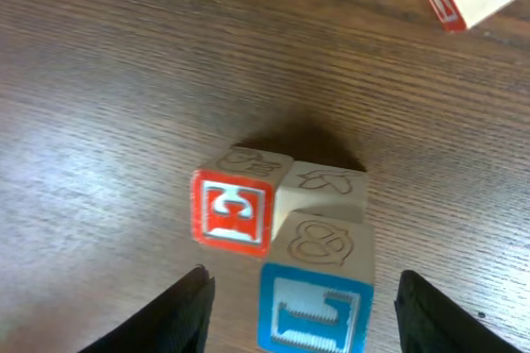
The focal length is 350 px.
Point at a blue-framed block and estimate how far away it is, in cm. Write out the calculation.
Pixel: (313, 304)
Edges: (259, 304), (367, 324)
Span in pixels = sqrt((367 - 259)^2 + (324 - 304)^2) = 110 px
True span: about 2.9 cm
Distance = focal length * true span / span in pixels = 350 * 2.9 / 110 = 9.2 cm
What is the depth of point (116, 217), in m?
0.17
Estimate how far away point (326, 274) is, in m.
0.09
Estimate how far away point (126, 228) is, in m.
0.17
